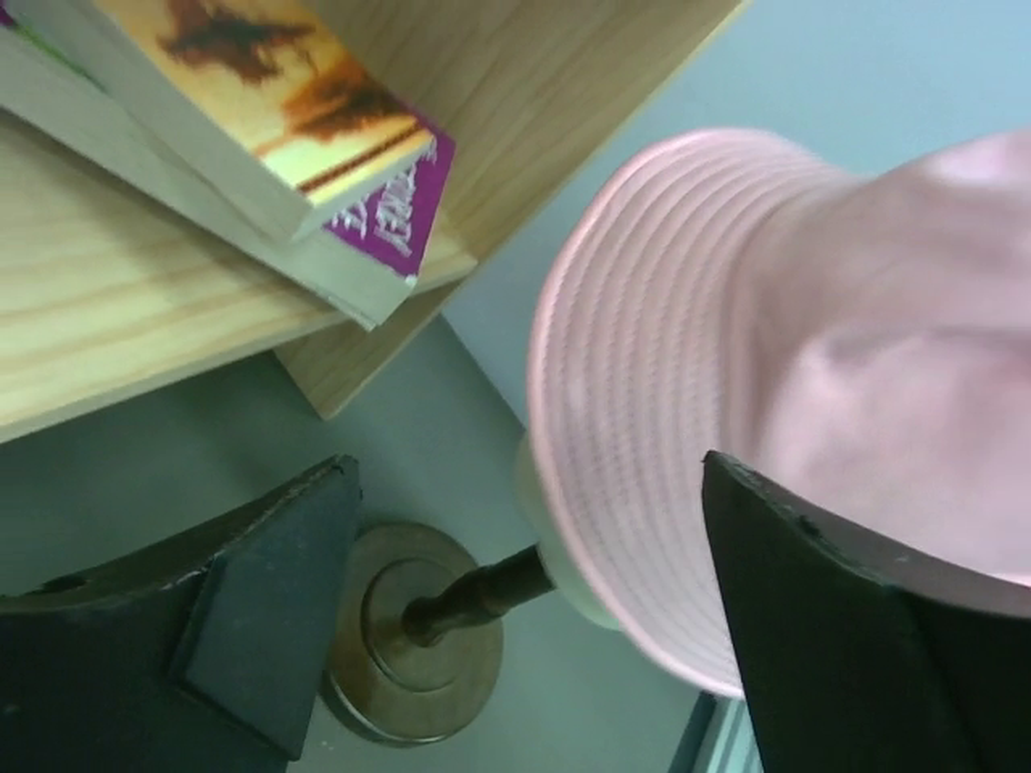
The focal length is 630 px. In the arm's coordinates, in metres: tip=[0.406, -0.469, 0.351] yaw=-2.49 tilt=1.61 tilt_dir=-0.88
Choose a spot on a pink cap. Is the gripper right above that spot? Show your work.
Pink cap: pixel (785, 313)
Where the gripper would land: (157, 742)
Gap right in the image ≈ 0.070 m
Gap up in the image ≈ 0.066 m
Image right, in the arm's axes = (cos(yaw), sin(yaw)) = (cos(-2.49), sin(-2.49)) = (-0.795, -0.606)
Image up, in the arm's axes = (-sin(yaw), cos(yaw)) = (0.606, -0.795)
Move = gap right × image right + gap up × image up = 0.070 × (-0.795, -0.606) + 0.066 × (0.606, -0.795) = (-0.016, -0.095) m
Target = tip + move = (0.406, -0.469) + (-0.016, -0.095) = (0.390, -0.564) m
Length of the move = √((-0.016)² + (-0.095)²) = 0.096 m
Lined up (within 0.02 m)? 0.096 ≥ 0.02, so no
